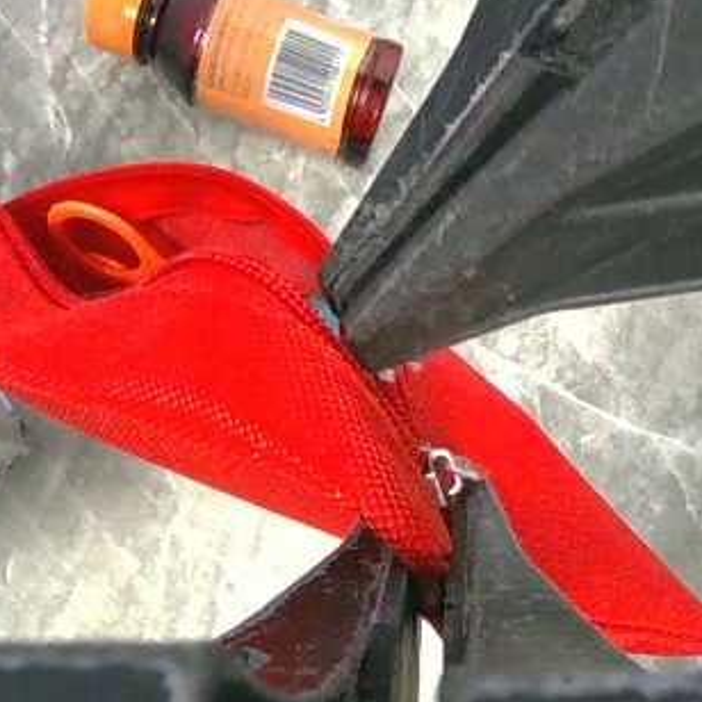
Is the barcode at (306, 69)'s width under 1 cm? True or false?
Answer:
false
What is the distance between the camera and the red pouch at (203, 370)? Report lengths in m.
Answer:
0.125 m
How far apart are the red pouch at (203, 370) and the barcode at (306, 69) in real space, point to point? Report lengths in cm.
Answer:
18.8 cm
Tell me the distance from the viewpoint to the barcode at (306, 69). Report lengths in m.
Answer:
0.284 m
